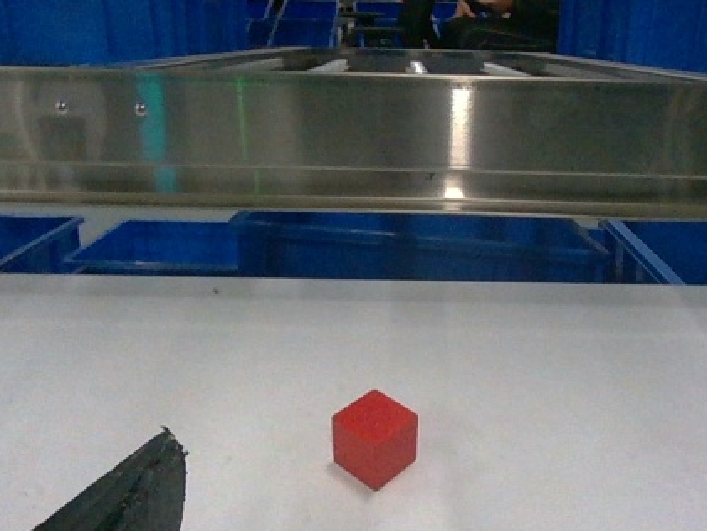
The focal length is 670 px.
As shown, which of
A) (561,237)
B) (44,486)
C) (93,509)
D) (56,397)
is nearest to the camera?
(93,509)

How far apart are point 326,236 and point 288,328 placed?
0.343 metres

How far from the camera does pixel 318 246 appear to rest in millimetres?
857

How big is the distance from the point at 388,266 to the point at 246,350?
392 millimetres

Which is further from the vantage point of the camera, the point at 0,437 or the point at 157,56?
the point at 157,56

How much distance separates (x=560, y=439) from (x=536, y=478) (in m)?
0.039

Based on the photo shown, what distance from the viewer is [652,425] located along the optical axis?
41.1cm

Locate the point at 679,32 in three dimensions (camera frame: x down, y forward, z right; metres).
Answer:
(-0.317, 0.906, 0.443)

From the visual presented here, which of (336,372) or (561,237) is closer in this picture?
(336,372)

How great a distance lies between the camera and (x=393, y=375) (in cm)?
46.1

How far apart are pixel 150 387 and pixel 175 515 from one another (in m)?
0.382

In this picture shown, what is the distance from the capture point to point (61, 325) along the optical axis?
531 millimetres

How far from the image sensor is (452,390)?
17.55 inches

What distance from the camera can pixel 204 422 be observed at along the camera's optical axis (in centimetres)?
42.2

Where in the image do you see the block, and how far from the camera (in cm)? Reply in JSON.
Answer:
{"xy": [375, 437], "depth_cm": 35.7}

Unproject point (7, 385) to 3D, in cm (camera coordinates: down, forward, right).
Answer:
(8.1, 46.5, -23.1)

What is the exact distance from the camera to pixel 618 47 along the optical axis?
3.138ft

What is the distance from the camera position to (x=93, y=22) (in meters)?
0.968
